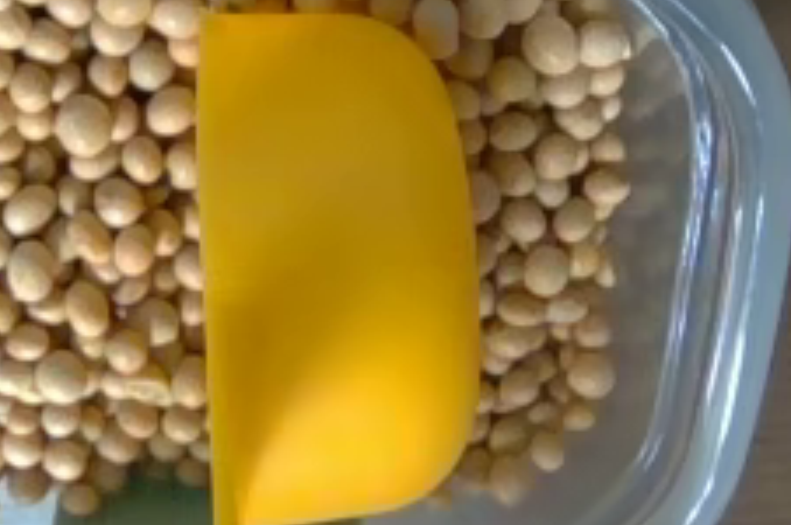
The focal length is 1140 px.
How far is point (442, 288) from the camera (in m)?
0.14
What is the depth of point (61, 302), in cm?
16.0
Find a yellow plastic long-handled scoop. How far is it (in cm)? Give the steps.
Position in the image: (334, 183)
Endpoints: (210, 379), (476, 366)
Apparent size = √((476 − 210)² + (379 − 366)²) = 266 px
True size ≈ 3.3 cm
Distance from the camera = focal length × true size ÷ apparent size = 1140 × 3.3 ÷ 266 = 14.1 cm
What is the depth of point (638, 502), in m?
0.16
